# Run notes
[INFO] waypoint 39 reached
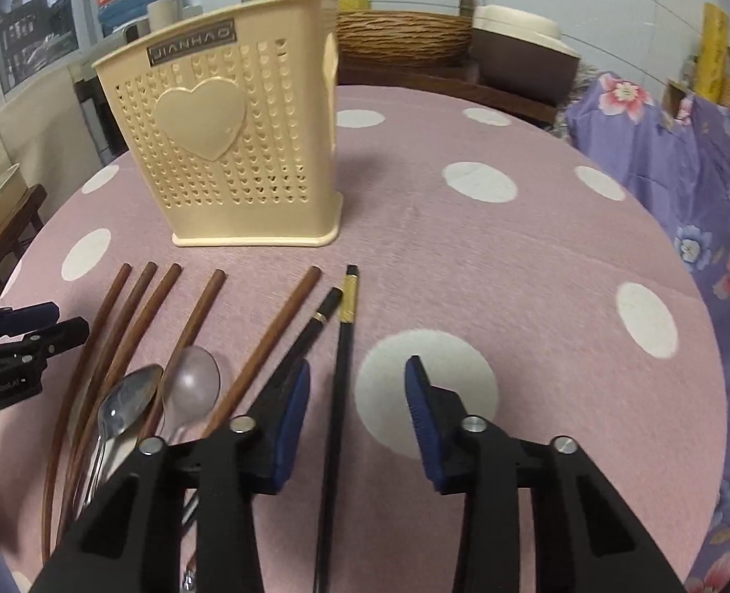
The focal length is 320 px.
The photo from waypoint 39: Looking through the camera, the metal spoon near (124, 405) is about 12.7 centimetres away.
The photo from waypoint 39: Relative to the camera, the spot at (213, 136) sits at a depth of 14.2 centimetres.
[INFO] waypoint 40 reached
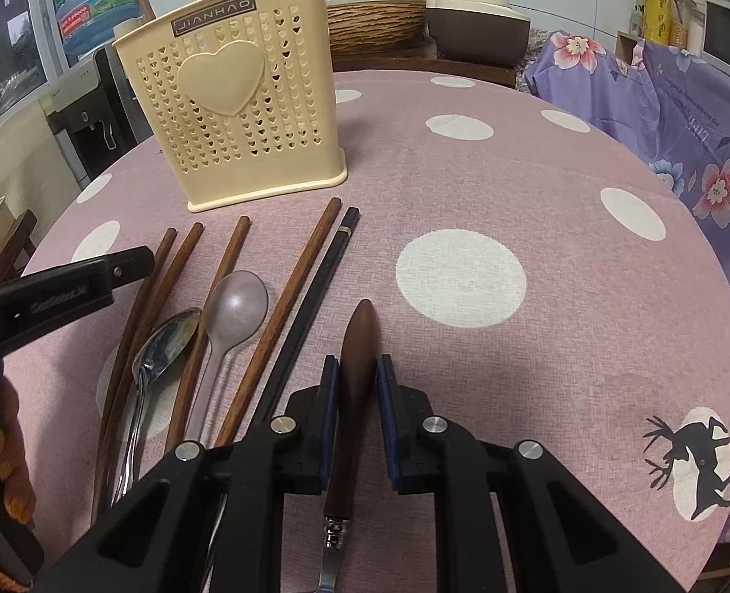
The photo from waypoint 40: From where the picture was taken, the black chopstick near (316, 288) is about 15.9 centimetres away.
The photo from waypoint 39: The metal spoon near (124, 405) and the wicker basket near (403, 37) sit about 75.4 centimetres from each other.
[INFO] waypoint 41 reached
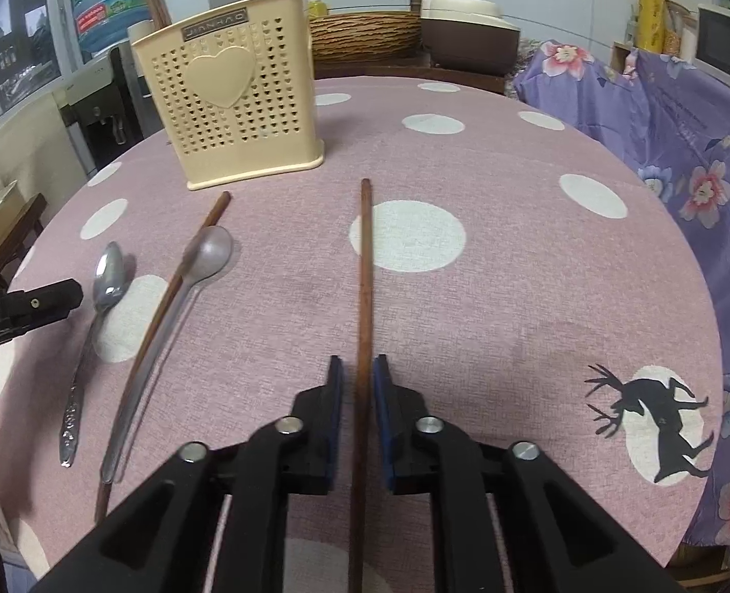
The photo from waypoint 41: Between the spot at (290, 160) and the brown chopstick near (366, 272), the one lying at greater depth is the spot at (290, 160).
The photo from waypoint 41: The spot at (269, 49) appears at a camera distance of 16.8 centimetres.
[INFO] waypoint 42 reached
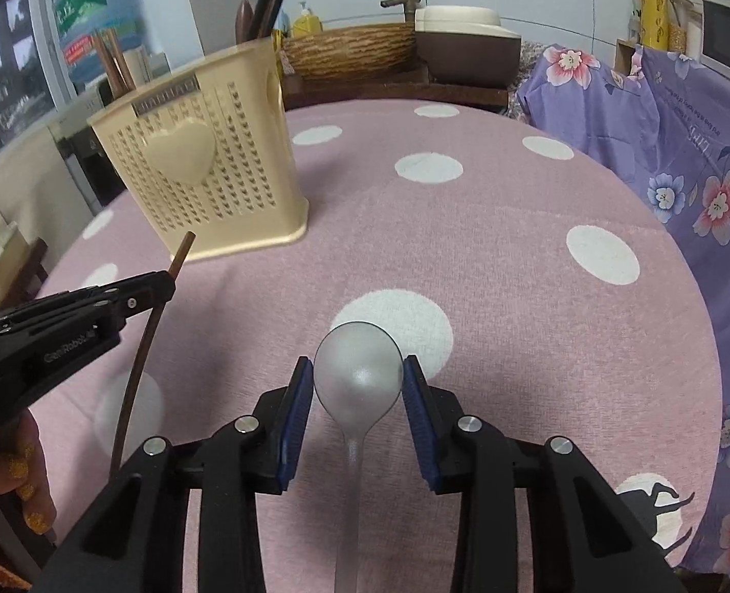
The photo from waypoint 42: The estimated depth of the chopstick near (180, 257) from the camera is 17.6 centimetres.
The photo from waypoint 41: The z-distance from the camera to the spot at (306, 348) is 14.3 centimetres.
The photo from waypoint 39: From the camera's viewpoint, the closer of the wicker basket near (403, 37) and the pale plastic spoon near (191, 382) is the pale plastic spoon.
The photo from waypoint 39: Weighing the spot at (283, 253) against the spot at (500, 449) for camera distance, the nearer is the spot at (500, 449).
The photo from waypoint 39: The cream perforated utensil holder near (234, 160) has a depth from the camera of 15.7 centimetres.
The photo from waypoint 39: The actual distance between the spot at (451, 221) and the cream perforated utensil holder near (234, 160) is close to 15.7 centimetres.
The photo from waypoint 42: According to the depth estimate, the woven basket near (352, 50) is 56.1 centimetres from the camera.
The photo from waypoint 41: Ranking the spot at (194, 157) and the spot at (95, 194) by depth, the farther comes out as the spot at (95, 194).
